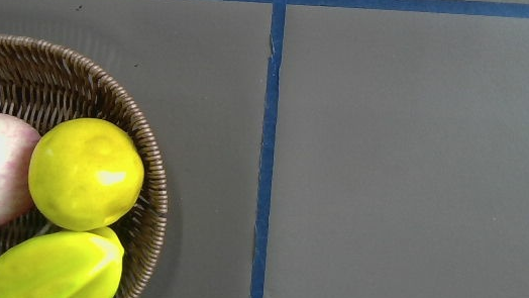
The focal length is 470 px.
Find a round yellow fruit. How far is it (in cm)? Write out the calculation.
Location: (85, 169)
Edges: (60, 123), (108, 224)
Span in the image = √((108 - 60)² + (224 - 123)²) = 112 px
True span ≈ 7.5 cm
Distance = focal length × true span / span in the image = 470 × 7.5 / 112 = 31.5 cm
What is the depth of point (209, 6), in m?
0.357
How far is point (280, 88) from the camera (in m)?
0.355
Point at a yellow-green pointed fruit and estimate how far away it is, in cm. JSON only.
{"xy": [56, 280], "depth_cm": 29.7}
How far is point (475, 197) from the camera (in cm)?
34.4
